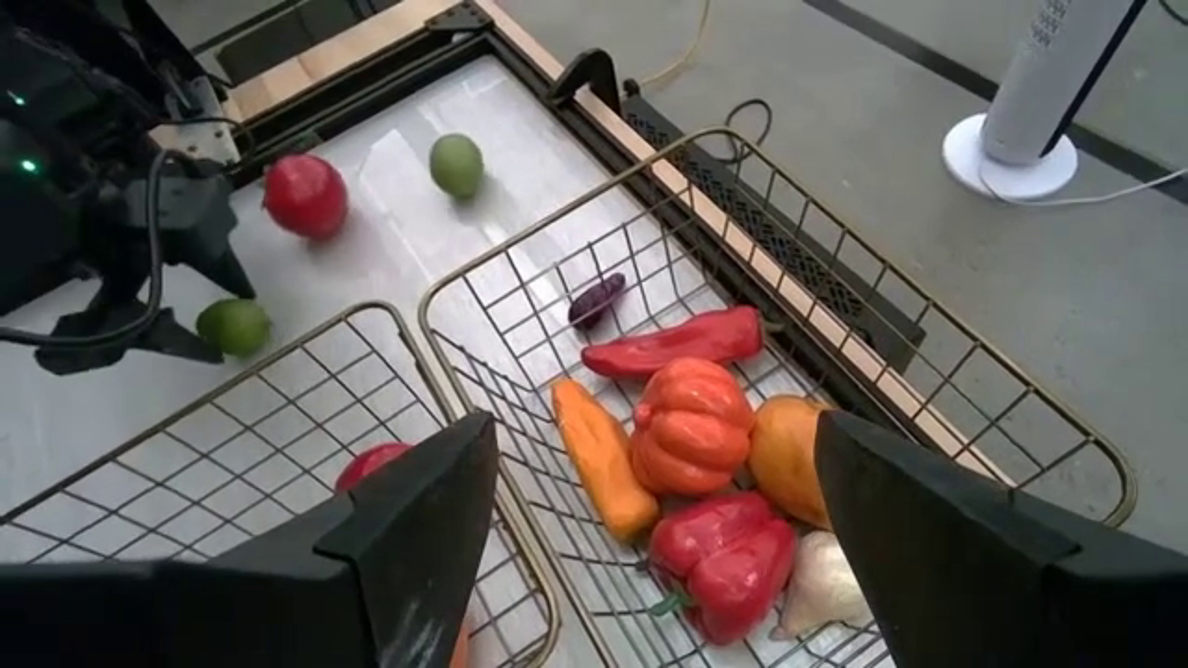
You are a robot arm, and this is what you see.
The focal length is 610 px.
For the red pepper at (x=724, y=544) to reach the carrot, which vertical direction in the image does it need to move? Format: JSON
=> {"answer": "up"}
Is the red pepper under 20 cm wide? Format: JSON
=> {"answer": true}
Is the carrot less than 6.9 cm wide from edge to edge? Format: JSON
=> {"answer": true}
